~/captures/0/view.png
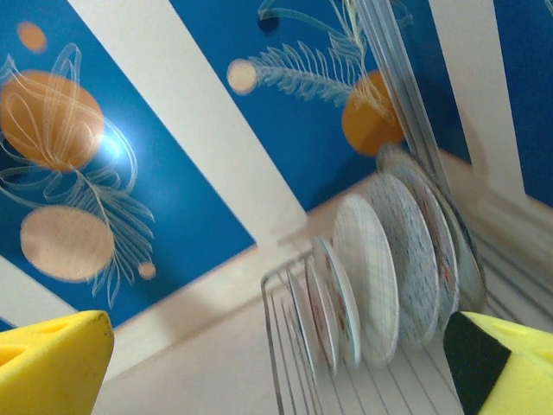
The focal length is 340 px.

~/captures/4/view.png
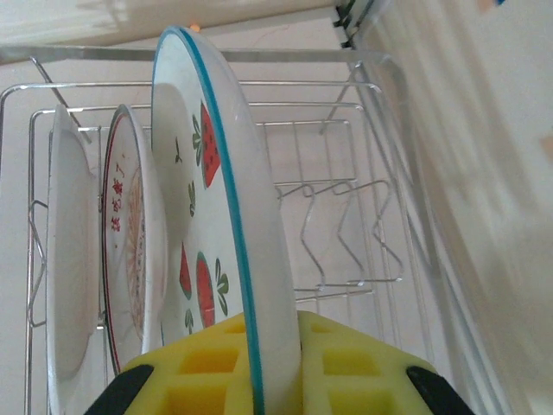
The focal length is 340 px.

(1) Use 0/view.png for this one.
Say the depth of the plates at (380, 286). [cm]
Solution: around 45.3 centimeters
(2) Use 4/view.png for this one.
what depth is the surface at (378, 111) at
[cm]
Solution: around 39.4 centimeters
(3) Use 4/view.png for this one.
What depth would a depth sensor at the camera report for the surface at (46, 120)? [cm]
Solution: around 31.7 centimeters
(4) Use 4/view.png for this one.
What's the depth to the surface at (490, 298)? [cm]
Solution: around 37.6 centimeters
